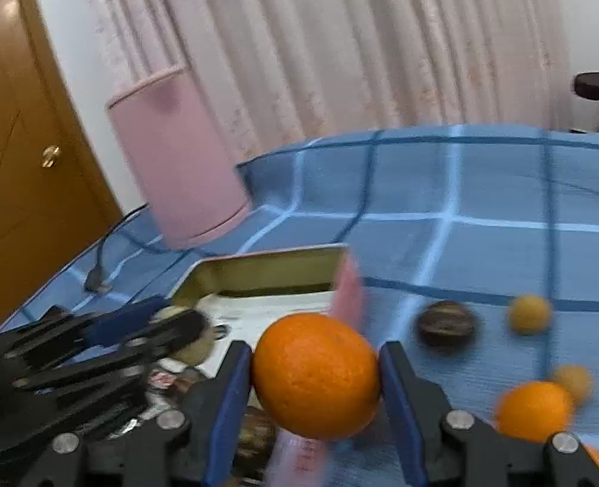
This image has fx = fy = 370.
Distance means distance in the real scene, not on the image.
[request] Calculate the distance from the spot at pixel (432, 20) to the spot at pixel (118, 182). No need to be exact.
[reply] approx. 134 cm
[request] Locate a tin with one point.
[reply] (265, 269)
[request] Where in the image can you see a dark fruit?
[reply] (446, 324)
